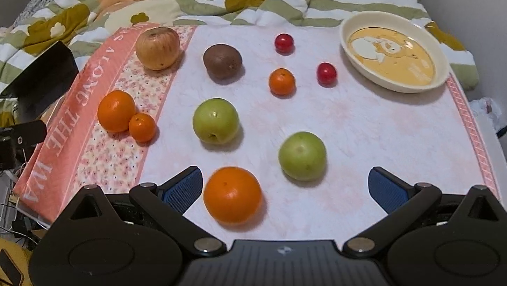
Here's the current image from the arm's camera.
| the brown kiwi @ (222, 61) width | 5.3 cm |
| the tan pear @ (157, 48) ↔ the cream bowl @ (395, 25) distance | 42.3 cm |
| camera-to-tan pear @ (157, 48) distance | 34.3 cm |
| distance camera to the pink-and-white cloth @ (366, 119) | 34.1 cm |
